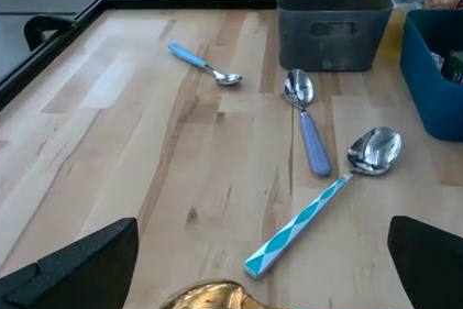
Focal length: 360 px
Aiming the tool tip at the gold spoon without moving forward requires 25 millimeters to the left and 111 millimeters down.
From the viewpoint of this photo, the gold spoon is 235 millimeters away.
